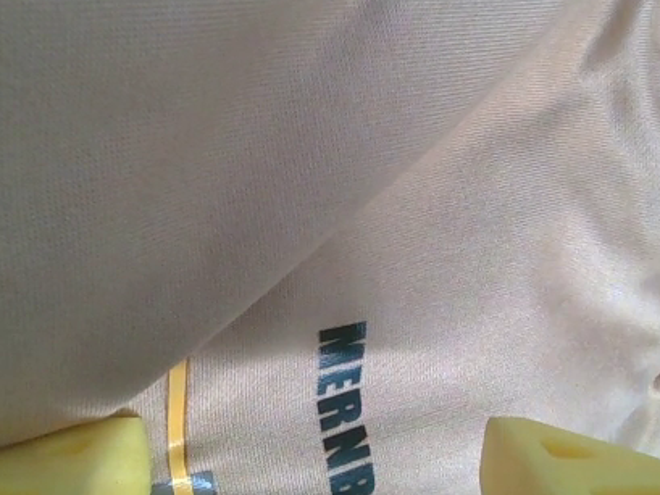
Please give distance of the spot at pixel (546, 487) from the spot at pixel (104, 10).
A) 37 millimetres B) 262 millimetres C) 72 millimetres D) 137 millimetres
C) 72 millimetres
What's the camera's distance to the spot at pixel (397, 221)?
A) 167 millimetres B) 270 millimetres C) 104 millimetres D) 64 millimetres
C) 104 millimetres
What's the distance to the spot at pixel (546, 487) from the camera position?
A) 252 millimetres B) 72 millimetres C) 166 millimetres D) 109 millimetres
B) 72 millimetres
Find the difference in distance from the camera, the spot at pixel (551, 37) versus the spot at pixel (104, 10).
A) 45 millimetres B) 68 millimetres C) 30 millimetres
A) 45 millimetres
How much distance lies between the spot at pixel (263, 212) and the spot at pixel (625, 363), point to point?
A) 169 millimetres B) 112 millimetres C) 49 millimetres D) 74 millimetres
B) 112 millimetres
am i right that the spot at pixel (263, 212) is further from camera than the spot at pixel (625, 363)
A) No B) Yes
A) No
What's the z-distance of the spot at pixel (451, 152) from the camera?
A) 108 millimetres B) 51 millimetres
A) 108 millimetres
